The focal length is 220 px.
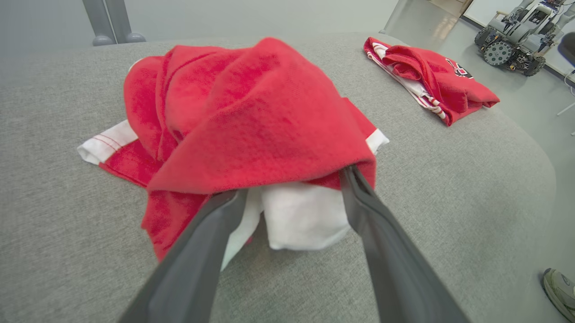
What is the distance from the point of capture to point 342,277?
6.15 inches

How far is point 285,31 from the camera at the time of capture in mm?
714

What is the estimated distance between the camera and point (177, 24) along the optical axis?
1.779 ft

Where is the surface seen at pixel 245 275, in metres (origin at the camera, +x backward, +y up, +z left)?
(-0.141, -0.079, 0.027)

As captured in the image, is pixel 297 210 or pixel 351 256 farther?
pixel 351 256

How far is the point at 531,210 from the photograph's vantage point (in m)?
0.273

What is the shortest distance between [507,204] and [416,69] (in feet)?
0.716

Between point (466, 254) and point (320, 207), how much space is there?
193 mm

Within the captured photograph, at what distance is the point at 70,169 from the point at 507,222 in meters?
0.429

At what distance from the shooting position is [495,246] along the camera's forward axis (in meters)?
0.218

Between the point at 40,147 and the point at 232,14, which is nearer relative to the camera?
the point at 40,147

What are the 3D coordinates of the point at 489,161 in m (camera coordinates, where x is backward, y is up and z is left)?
(-0.305, -0.010, -0.290)

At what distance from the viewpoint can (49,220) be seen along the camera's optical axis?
129 mm

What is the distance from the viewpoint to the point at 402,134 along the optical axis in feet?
0.921

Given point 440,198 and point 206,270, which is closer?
point 206,270

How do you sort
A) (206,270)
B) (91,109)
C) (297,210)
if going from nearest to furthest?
(206,270) < (297,210) < (91,109)

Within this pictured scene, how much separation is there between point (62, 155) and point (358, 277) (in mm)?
237

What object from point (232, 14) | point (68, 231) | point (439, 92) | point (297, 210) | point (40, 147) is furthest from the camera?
point (232, 14)

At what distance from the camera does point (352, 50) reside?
43.2 centimetres

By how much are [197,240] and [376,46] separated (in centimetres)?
43.9

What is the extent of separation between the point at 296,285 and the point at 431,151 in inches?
9.45

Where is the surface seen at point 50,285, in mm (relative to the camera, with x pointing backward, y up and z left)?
(-111, -72, 129)

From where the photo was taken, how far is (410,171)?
242mm
